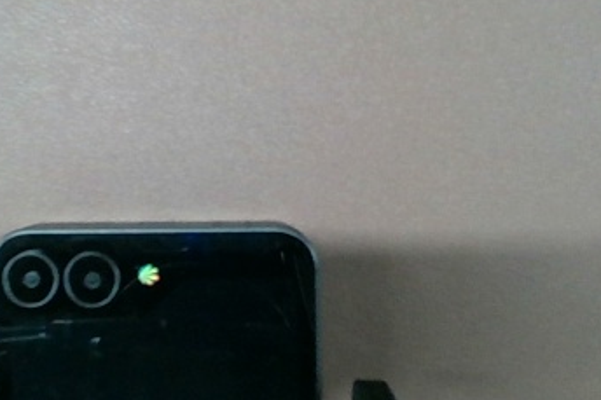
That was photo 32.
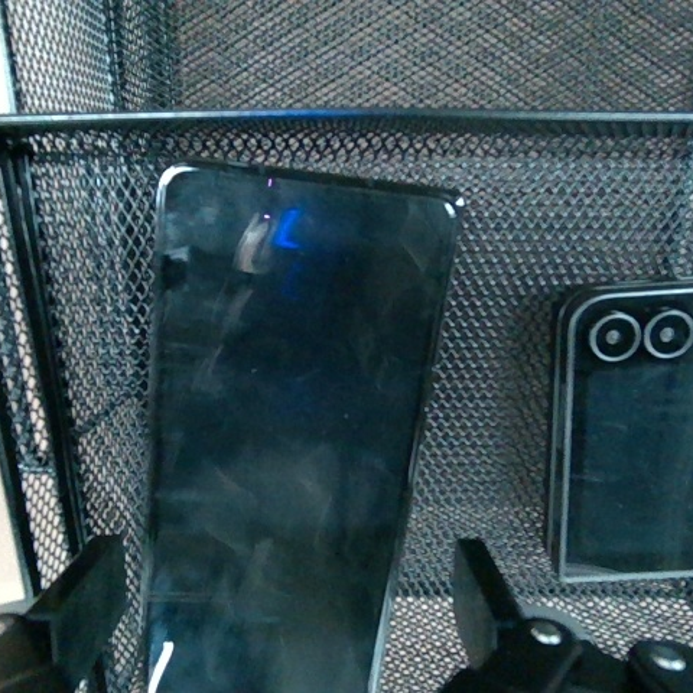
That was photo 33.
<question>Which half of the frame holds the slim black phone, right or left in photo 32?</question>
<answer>Left</answer>
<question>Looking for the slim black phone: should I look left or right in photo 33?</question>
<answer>Right</answer>
